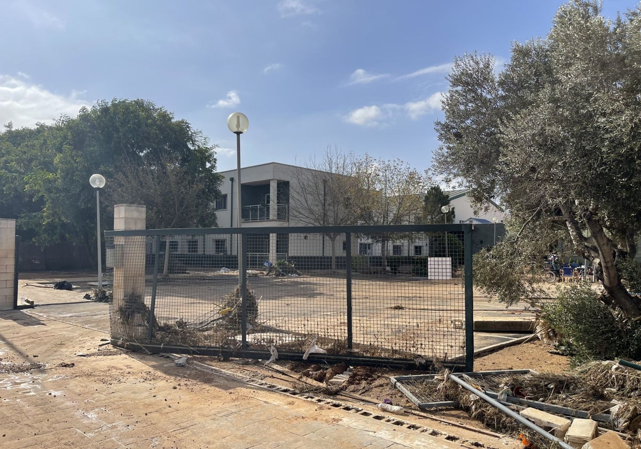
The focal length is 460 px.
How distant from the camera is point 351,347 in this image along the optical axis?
666 centimetres

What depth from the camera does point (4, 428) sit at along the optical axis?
14.7ft

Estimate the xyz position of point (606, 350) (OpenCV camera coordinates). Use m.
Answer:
(3.94, 1.74, 6.39)

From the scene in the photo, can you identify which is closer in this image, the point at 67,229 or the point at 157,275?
the point at 157,275

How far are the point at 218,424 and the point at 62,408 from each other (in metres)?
1.88

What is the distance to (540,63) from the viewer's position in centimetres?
795

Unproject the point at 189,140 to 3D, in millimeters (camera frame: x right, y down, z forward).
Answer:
(-7832, -5024, 27688)

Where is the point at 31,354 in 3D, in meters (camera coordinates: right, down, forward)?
(-4.84, 2.17, 7.77)

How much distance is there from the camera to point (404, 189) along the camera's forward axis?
28.9 metres

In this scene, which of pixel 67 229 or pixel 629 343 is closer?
pixel 629 343

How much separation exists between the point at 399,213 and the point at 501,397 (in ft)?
79.5

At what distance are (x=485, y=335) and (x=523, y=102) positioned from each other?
4.75 metres

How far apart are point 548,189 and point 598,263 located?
2.28 m

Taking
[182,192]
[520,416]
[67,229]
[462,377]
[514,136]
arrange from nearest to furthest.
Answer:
[520,416] → [462,377] → [514,136] → [182,192] → [67,229]

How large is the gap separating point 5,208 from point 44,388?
3258 centimetres

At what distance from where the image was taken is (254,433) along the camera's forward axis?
4.32 metres

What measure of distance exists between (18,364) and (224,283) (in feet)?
10.8

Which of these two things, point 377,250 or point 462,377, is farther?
point 377,250

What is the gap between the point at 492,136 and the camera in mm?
8172

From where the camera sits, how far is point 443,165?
9.25 meters

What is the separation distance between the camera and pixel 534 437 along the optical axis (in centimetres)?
399

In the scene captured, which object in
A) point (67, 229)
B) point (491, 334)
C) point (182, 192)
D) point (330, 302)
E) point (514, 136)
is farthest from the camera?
point (67, 229)

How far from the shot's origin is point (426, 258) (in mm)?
6242
